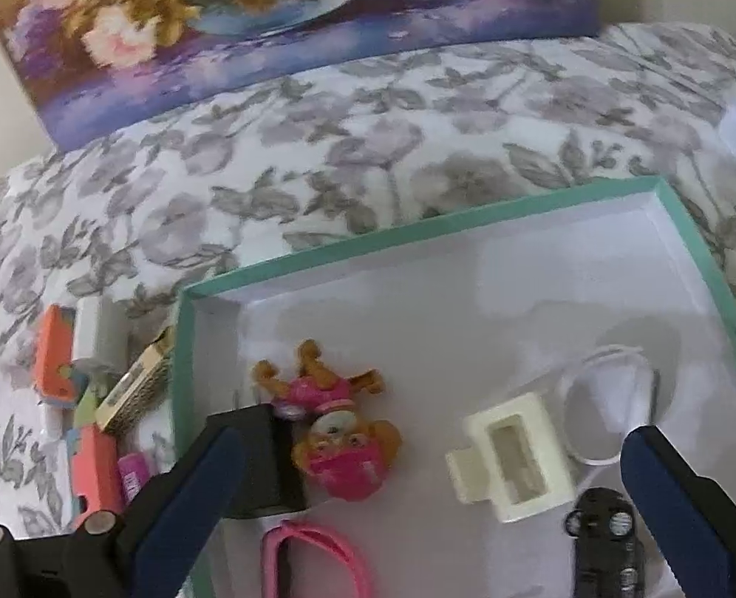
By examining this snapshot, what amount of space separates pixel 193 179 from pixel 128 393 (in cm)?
18.1

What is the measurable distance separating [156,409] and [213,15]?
32.6 centimetres

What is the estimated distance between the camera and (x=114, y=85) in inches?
14.85

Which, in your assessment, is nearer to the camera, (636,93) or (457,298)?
(457,298)

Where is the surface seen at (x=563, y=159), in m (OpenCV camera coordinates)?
(0.130, -0.095, 0.277)

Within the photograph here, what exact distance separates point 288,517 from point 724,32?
602mm

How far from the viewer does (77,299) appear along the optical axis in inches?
11.91

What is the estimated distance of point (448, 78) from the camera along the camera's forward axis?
0.336 metres

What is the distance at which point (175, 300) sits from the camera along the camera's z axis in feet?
0.955

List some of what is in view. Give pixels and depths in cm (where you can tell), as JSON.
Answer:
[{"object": "cream clip", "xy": [516, 459], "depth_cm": 17.9}, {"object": "teal-rimmed tray", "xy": [423, 233], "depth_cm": 24.5}, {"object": "black toy car", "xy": [604, 566], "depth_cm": 14.5}, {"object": "black box", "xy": [268, 466], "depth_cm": 19.6}, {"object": "pink band", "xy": [315, 576]}, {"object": "clear ring", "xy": [604, 407]}]

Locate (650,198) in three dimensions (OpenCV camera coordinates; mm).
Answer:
(171, -62, 234)

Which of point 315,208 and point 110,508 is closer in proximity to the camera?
point 110,508

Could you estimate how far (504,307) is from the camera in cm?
23.6

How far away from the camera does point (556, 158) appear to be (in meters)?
0.278

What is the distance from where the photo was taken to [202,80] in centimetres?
38.5

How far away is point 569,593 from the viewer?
16.4cm

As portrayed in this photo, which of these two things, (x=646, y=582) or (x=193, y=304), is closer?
(x=646, y=582)

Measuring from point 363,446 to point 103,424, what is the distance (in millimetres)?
171
